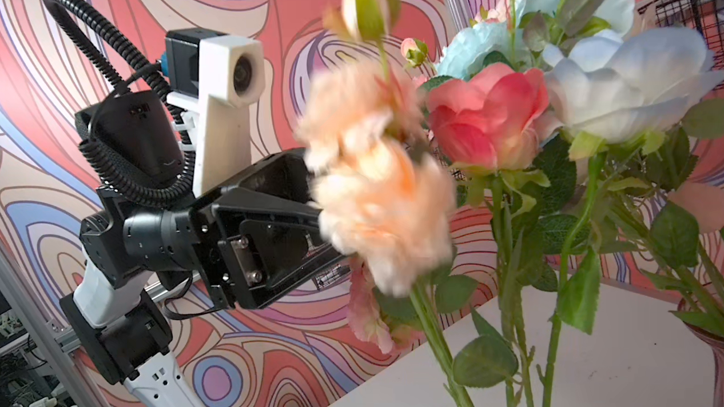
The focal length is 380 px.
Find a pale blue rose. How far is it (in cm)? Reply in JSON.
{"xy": [626, 81], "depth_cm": 17.8}
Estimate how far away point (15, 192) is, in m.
0.697
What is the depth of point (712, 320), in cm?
32.0
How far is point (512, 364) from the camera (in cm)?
22.5
